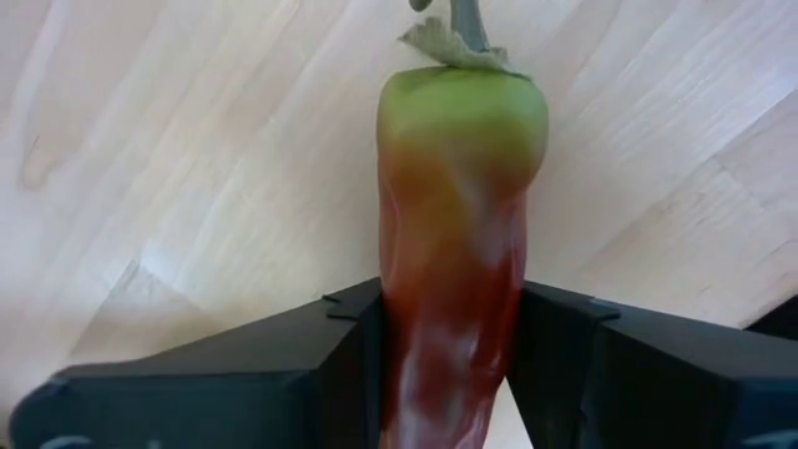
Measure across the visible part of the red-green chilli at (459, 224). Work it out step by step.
Physical span ≈ 3.0 cm
Endpoints: (379, 224), (525, 224)
Apparent span = 525 − 379 = 146 px
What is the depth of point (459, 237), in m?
0.076
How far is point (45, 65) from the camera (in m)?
0.094
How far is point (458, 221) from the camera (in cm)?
7.5
